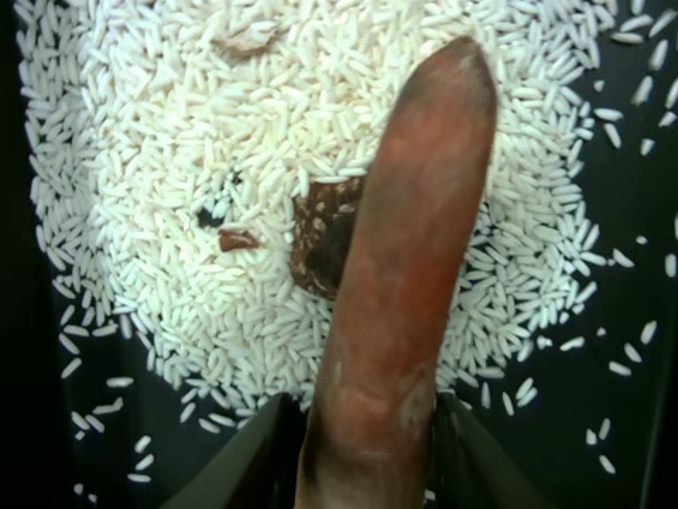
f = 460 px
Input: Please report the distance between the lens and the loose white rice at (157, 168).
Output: 116 millimeters
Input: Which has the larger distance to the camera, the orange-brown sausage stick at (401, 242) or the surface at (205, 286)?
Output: The surface at (205, 286)
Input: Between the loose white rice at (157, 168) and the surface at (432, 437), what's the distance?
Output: 89 millimeters
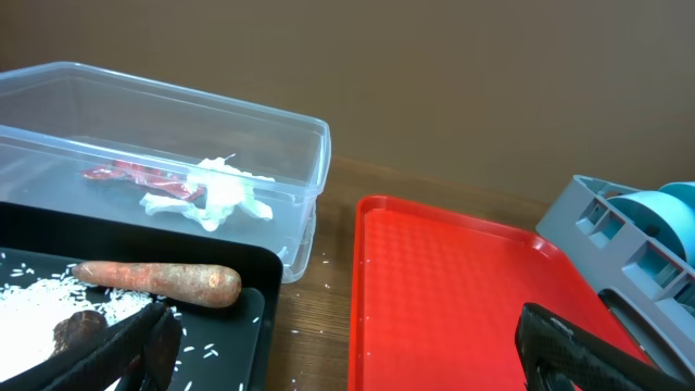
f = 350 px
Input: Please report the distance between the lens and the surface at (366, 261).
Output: 390 millimeters
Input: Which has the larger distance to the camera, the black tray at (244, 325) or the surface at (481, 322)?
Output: The surface at (481, 322)
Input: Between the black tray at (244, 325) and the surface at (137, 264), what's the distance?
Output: 100 millimeters
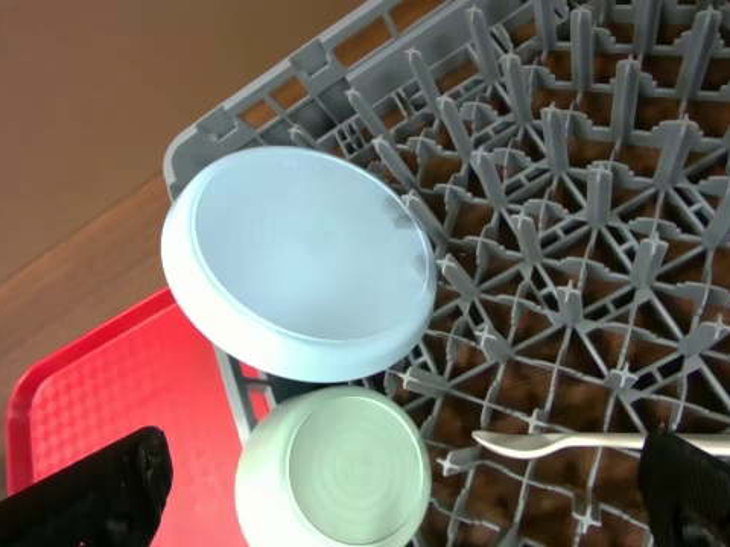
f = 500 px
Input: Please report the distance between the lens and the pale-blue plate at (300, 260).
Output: 305 millimeters
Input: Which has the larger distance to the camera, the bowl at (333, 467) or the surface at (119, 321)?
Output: The surface at (119, 321)
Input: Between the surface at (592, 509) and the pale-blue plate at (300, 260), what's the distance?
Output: 242 millimeters
